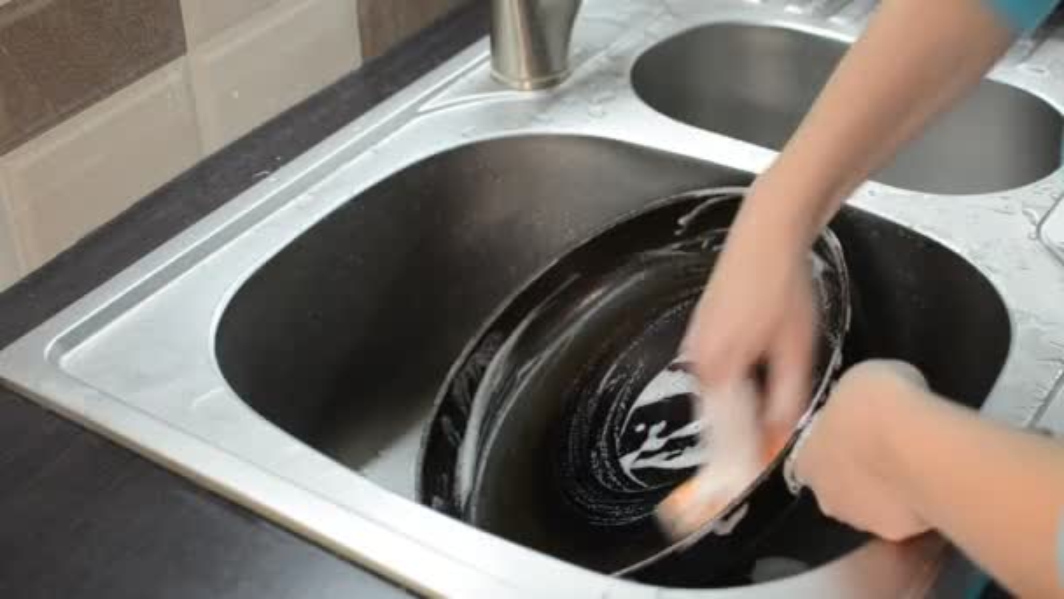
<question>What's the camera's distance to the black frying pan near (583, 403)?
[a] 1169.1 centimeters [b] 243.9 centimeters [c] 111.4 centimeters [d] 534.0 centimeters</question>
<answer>c</answer>
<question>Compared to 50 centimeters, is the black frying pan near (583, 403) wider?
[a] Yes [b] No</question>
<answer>b</answer>
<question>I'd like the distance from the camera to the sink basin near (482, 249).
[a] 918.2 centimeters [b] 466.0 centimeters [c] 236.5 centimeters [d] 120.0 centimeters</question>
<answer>d</answer>
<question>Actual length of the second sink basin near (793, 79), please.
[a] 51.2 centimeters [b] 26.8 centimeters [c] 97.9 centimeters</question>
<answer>b</answer>
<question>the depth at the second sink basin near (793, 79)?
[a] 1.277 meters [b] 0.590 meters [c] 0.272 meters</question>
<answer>a</answer>
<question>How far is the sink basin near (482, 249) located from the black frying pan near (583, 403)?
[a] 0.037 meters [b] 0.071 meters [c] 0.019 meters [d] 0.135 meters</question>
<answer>d</answer>
